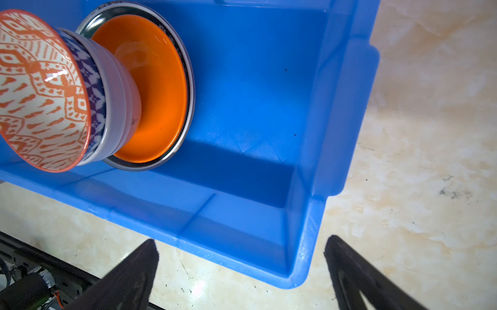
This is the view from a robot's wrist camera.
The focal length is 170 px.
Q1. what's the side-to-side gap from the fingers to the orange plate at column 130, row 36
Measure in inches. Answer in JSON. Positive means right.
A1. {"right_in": -4.9}

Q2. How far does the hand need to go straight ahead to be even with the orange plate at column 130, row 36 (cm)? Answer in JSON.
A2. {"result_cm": 17.3}

